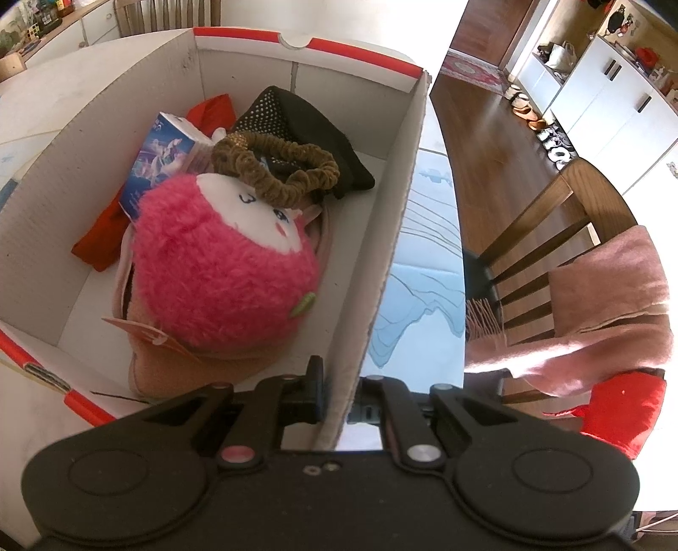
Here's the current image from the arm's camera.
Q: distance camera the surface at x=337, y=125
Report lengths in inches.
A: About 11 inches
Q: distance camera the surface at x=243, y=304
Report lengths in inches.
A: About 5 inches
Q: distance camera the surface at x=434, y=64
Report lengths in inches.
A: About 38 inches
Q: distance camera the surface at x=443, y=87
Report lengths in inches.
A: About 68 inches
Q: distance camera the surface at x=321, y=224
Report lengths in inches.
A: About 9 inches
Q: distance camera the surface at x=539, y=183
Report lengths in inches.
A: About 58 inches
